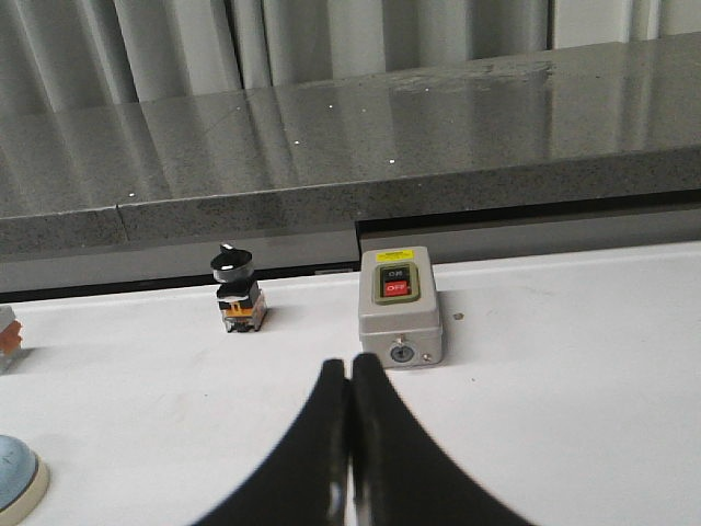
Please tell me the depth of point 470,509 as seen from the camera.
6.3 centimeters
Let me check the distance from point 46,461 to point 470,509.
38.2 centimeters
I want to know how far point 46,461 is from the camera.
35.8 centimeters
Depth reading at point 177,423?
37.4 centimeters
